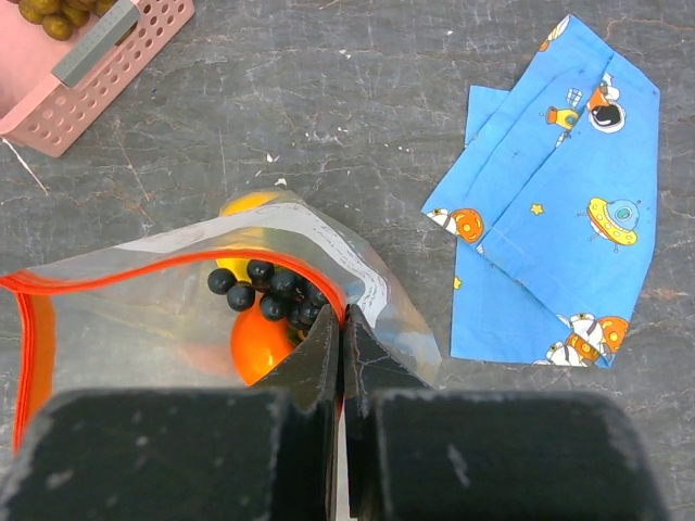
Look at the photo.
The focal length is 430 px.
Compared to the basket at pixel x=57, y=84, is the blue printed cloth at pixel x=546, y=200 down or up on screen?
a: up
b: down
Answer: b
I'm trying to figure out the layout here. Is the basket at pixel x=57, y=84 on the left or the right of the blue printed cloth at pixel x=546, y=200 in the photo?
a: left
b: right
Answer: a
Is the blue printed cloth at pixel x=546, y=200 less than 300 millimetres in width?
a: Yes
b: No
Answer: a
